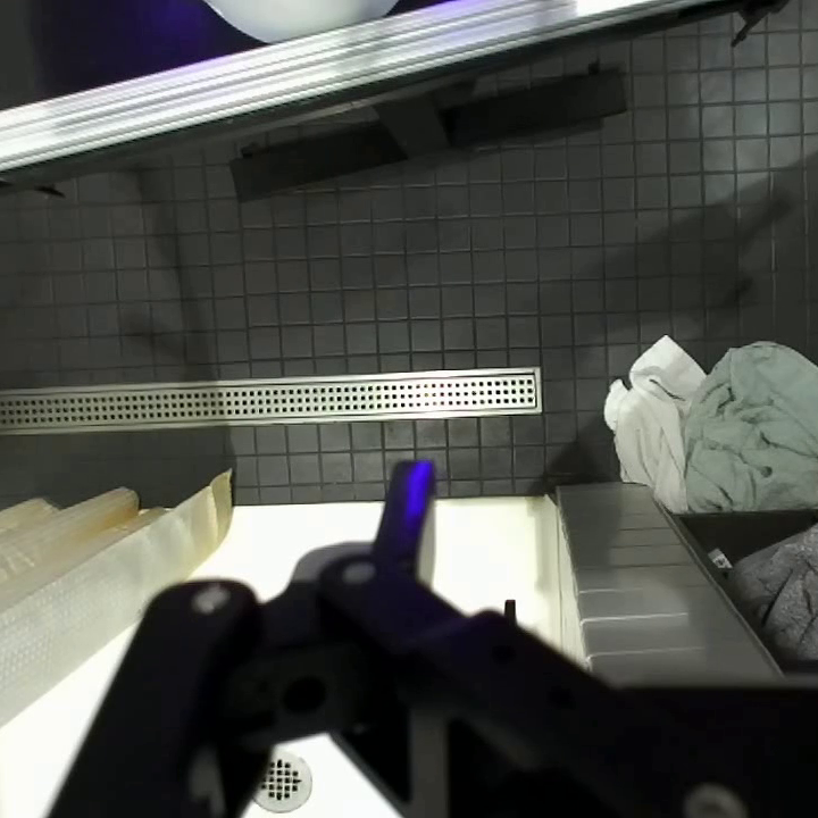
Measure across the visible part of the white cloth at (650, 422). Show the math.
True size ~ 23.3 cm
Edges: (642, 483), (662, 338)
Size in pixels = sqrt((662 - 642)**2 + (483 - 338)**2) = 146 px
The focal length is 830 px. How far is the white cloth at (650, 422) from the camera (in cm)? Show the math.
Depth = focal length * true size / size in pixels = 830 * 23.3 / 146 = 132.5 cm
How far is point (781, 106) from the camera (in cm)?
129.1
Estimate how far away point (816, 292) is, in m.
1.31
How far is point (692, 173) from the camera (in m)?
1.30
